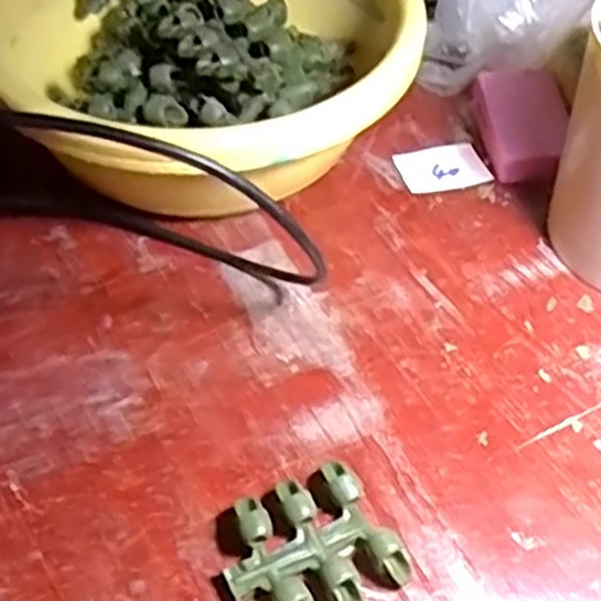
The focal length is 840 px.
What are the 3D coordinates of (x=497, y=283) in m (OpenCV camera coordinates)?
(0.099, -0.008, 0.423)

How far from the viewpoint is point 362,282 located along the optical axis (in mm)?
418

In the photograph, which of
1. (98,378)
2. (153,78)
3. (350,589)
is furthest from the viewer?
(153,78)

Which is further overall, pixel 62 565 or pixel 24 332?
pixel 24 332

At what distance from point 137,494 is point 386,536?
0.102m

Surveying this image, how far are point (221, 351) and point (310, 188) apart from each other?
115 millimetres

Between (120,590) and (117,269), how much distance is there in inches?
6.47

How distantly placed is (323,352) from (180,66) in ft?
0.548

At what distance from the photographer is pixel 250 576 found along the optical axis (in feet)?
1.025

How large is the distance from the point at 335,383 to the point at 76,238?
0.513ft

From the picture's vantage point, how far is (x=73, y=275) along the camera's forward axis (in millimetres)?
415

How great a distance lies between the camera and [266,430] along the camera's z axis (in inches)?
14.30

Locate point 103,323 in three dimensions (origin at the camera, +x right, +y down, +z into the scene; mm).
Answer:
(-94, 11, 396)

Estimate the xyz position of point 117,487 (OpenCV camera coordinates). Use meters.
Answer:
(-0.075, 0.077, 0.341)

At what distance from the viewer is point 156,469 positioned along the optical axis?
0.348 meters

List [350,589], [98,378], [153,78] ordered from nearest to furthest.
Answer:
[350,589] → [98,378] → [153,78]

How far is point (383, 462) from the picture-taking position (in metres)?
0.354

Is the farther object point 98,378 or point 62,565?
point 98,378

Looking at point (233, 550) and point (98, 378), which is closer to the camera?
point (233, 550)

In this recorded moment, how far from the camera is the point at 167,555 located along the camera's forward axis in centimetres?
32.4

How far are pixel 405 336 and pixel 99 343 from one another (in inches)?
5.64

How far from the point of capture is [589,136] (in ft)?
1.300

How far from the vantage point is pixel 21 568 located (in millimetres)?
318
